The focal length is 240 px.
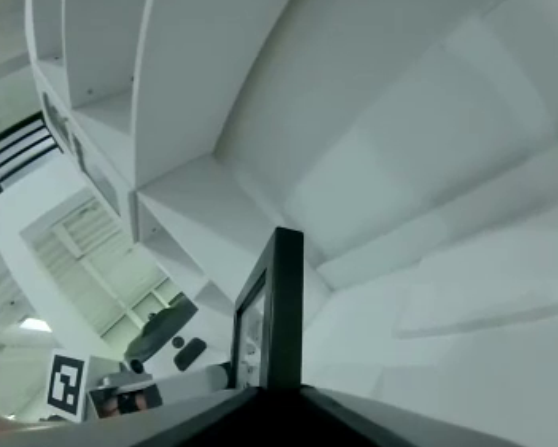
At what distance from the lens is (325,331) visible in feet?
1.547

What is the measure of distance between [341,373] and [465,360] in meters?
0.190

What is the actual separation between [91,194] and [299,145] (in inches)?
84.98

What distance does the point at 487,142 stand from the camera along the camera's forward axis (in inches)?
11.69

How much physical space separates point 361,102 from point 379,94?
3.3cm

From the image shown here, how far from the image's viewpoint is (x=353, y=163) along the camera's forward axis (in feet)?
1.514

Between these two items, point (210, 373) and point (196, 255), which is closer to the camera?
point (210, 373)

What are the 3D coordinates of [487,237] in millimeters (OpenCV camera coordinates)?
(321, 9, 304)

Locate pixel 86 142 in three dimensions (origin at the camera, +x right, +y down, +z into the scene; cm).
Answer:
(-47.0, -21.8, 50.6)

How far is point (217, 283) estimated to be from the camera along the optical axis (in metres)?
0.501

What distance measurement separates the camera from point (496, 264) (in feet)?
0.810

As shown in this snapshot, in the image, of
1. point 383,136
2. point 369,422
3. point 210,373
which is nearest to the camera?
point 369,422

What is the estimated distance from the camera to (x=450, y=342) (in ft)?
0.730

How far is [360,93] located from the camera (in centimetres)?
38.5

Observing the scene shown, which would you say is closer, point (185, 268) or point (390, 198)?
point (390, 198)

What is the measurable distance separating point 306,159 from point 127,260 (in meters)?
4.001

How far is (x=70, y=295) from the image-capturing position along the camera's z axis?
2.534 m

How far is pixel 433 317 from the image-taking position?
264mm

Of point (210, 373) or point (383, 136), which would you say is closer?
point (210, 373)

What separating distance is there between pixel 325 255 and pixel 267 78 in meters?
0.436

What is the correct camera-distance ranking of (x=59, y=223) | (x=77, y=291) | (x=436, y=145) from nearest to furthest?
(x=436, y=145)
(x=59, y=223)
(x=77, y=291)

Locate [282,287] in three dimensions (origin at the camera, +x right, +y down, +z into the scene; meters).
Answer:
(0.001, 0.030, 0.109)

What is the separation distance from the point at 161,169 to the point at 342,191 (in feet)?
1.318
